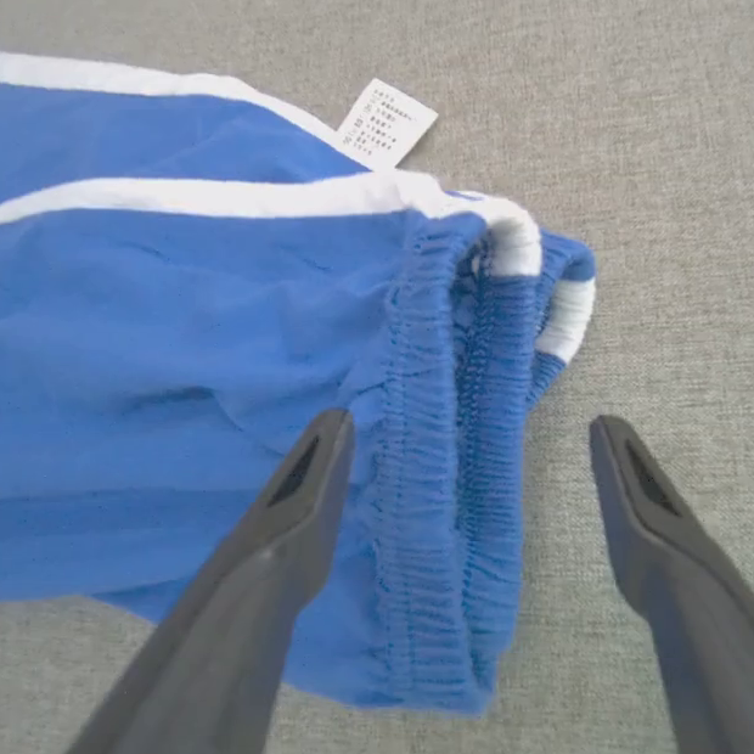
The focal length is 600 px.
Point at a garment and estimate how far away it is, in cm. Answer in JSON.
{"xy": [139, 280], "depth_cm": 17.7}
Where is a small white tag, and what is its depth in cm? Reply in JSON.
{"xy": [387, 122], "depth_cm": 19.4}
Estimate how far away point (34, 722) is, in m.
0.179
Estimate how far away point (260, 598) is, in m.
0.072
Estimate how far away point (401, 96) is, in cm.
19.6
